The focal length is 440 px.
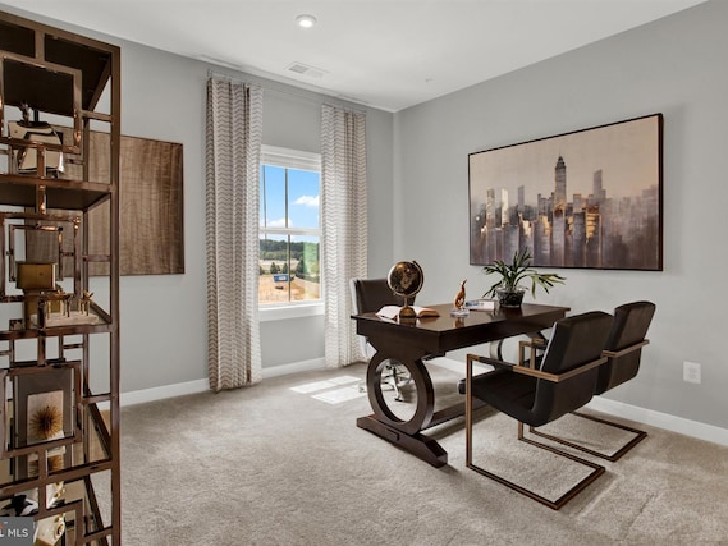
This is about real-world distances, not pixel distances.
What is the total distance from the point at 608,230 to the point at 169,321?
135 inches

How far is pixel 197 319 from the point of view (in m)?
3.68

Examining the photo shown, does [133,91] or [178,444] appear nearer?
[178,444]

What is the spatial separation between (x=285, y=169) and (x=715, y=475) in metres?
3.85

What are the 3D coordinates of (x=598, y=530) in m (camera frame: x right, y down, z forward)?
(0.99, 1.09, 1.90)

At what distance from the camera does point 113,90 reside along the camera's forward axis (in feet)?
3.81

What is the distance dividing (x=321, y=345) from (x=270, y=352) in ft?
1.89

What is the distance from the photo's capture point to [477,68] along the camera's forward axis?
3.80m

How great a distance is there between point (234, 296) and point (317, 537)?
7.59ft

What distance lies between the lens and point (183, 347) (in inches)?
142

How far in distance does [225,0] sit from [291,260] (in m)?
2.28

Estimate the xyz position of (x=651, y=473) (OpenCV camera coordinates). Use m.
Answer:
(1.53, 1.07, 2.38)

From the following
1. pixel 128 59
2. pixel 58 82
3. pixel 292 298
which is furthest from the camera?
pixel 292 298

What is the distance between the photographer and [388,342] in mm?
2637

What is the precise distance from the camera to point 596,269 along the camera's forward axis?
11.0ft

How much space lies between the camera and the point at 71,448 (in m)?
1.31

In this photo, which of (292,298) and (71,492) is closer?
(71,492)

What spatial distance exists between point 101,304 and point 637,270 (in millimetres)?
3840

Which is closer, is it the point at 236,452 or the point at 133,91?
the point at 236,452

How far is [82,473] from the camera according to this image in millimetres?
1127

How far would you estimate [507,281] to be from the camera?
3.18m

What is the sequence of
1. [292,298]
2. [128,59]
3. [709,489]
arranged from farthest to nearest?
1. [292,298]
2. [128,59]
3. [709,489]

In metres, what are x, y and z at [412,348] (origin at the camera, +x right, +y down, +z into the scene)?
(0.27, 0.42, 2.50)
